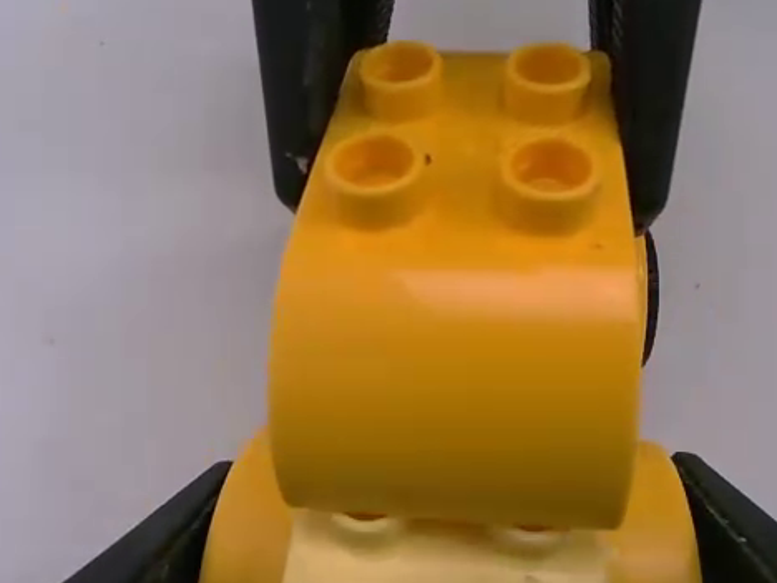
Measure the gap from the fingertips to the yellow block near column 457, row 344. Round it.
Around 0.04m
